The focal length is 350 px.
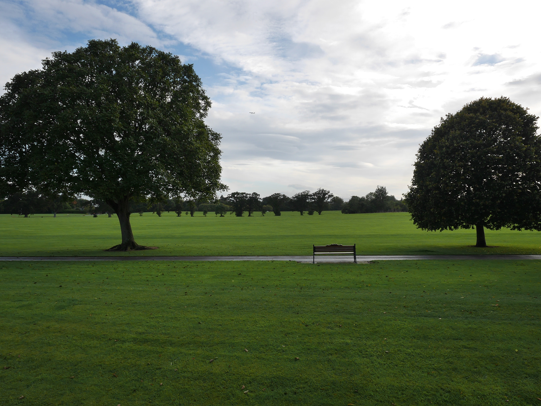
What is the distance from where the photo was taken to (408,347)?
23.6 ft

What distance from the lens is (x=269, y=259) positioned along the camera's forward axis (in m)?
21.0

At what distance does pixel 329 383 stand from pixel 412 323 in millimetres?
3676

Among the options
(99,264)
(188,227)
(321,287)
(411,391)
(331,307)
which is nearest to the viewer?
(411,391)

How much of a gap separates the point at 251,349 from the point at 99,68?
2428 centimetres

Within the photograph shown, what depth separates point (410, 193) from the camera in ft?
96.4

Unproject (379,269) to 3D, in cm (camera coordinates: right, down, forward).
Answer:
(515, 313, 1673)

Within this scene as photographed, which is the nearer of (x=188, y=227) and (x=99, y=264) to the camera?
(x=99, y=264)

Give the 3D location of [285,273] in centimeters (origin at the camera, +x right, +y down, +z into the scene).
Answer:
(67, 314, 1574)

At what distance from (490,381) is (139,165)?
2121 cm

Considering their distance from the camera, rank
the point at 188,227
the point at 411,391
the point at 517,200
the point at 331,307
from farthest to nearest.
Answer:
1. the point at 188,227
2. the point at 517,200
3. the point at 331,307
4. the point at 411,391

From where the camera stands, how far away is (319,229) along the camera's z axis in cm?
5839

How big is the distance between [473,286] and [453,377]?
312 inches

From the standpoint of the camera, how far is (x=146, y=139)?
2417 centimetres

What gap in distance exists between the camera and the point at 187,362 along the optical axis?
6561 mm

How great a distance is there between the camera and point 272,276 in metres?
15.0

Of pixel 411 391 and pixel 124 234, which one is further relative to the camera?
pixel 124 234

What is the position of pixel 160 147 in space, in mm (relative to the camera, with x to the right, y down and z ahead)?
(-7361, -3726, 23705)

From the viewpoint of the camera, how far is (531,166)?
80.4ft

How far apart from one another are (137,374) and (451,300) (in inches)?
355

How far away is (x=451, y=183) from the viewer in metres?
25.5

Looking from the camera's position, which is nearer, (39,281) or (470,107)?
(39,281)

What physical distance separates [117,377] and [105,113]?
19.9 meters
